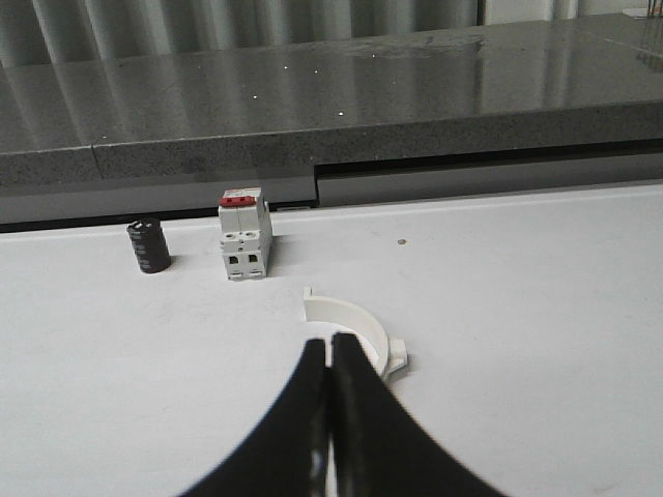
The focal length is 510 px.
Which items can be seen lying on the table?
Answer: There is a small black cylinder, a grey and red block-shaped part, and a curved white plastic piece.
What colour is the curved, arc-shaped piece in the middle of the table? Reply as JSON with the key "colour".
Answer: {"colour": "white"}
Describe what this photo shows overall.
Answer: A few small parts sit spread out on a plain, light work surface, with a dark, speckled, glossy slab running across the back. Among them are a short cylinder, a boxy part and a curved piece. A dark, pointed shape, probably part of the gripper, reaches in from the bottom edge.
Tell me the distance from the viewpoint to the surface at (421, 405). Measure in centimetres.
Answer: 32.5 cm
